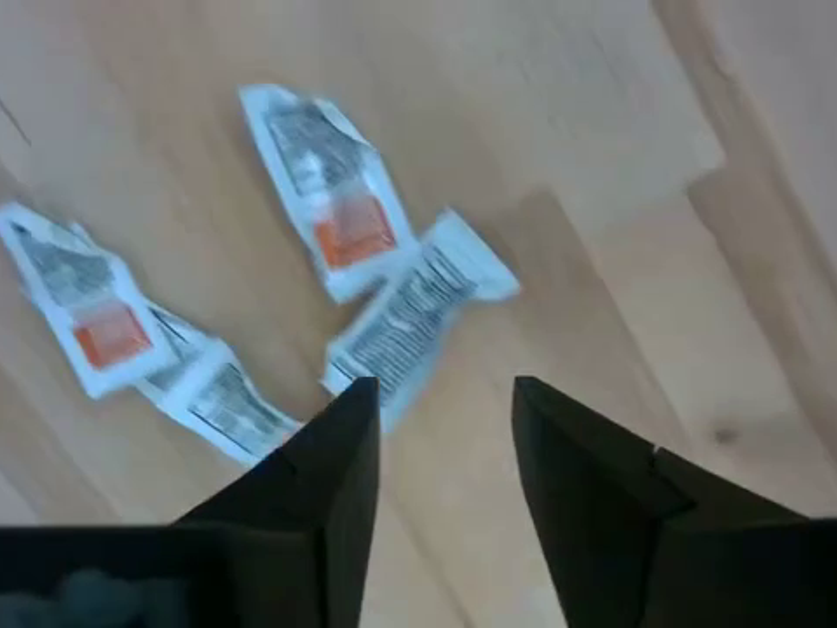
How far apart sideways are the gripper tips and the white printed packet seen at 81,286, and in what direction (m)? Estimate: 0.107 m left.
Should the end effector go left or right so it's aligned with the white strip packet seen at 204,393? Left, I think.
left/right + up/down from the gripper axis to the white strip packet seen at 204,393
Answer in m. Shift 0.073 m left and 0.029 m down.
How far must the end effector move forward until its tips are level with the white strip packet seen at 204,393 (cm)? Roughly 6.0 cm.
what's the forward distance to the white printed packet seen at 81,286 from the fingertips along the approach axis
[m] Estimated 0.064 m.
